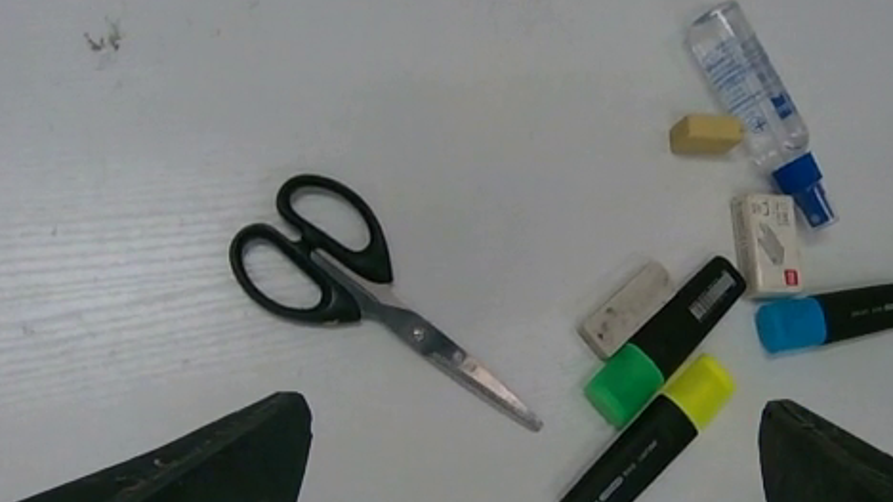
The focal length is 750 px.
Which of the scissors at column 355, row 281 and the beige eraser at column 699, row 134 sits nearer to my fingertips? The scissors, it's closer.
